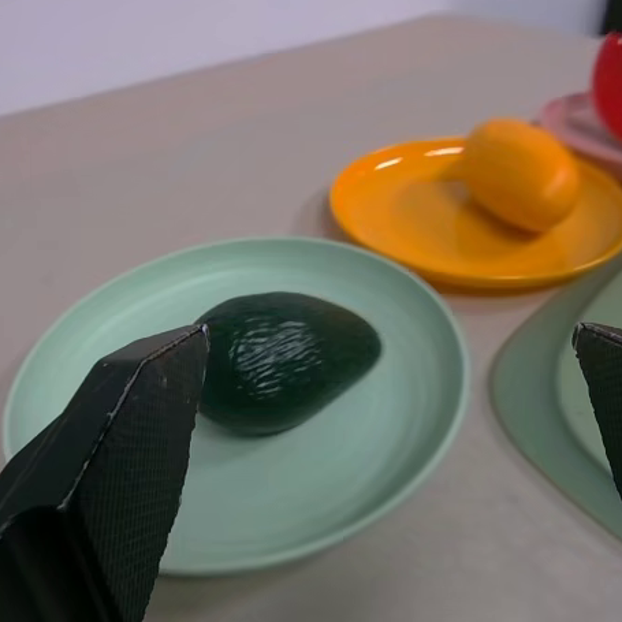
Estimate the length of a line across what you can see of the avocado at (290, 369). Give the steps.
True size: about 5.5 cm
Endpoints: (289, 293), (291, 428)
Size in the image = sqrt((291 - 289)^2 + (428 - 293)^2) = 135 px
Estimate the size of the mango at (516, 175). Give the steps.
True size: about 5.8 cm
Endpoints: (485, 213), (551, 136)
Size in the image = sqrt((551 - 485)^2 + (213 - 136)^2) = 101 px
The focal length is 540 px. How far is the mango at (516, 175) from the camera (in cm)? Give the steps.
Depth = focal length * true size / size in the image = 540 * 5.8 / 101 = 31.0 cm
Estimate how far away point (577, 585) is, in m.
0.161
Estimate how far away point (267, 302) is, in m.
0.216
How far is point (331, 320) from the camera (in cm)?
21.6
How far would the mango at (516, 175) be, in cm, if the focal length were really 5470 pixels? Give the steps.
Depth = focal length * true size / size in the image = 5470 * 5.8 / 101 = 314.1 cm
